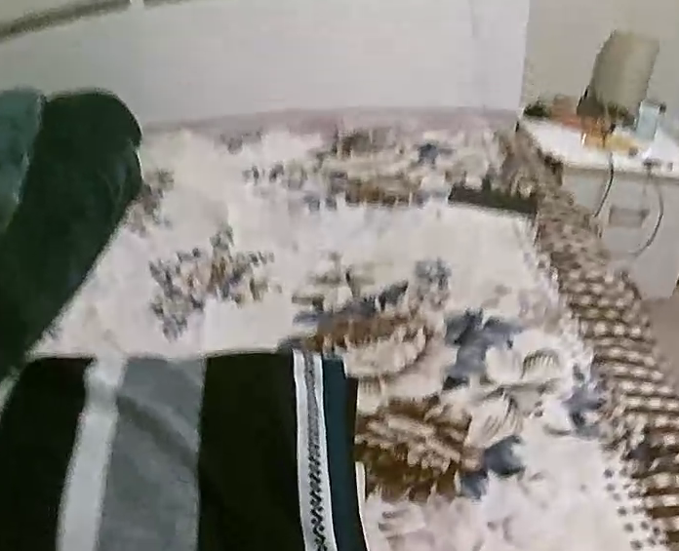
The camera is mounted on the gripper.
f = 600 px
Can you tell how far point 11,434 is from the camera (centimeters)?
It's 41.4cm away.
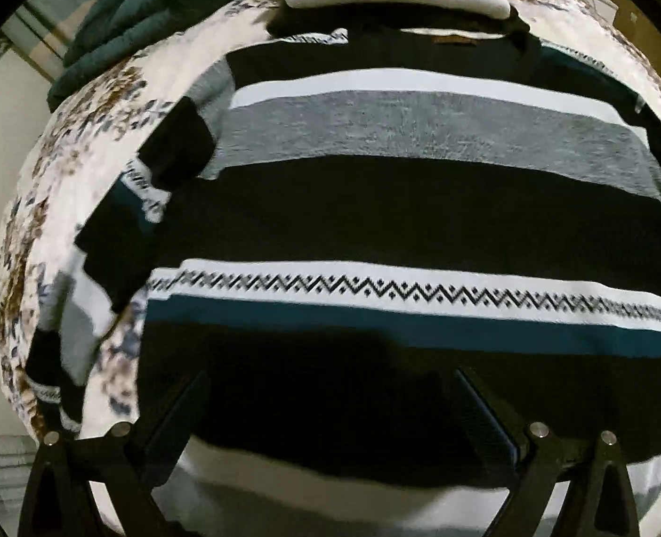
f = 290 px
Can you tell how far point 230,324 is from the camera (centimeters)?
It's 14.9cm away.
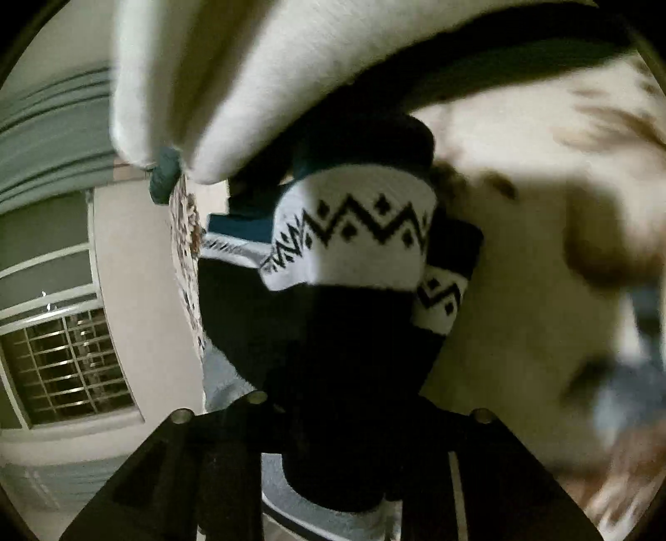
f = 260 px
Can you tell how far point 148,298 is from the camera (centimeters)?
It's 114.4cm away.
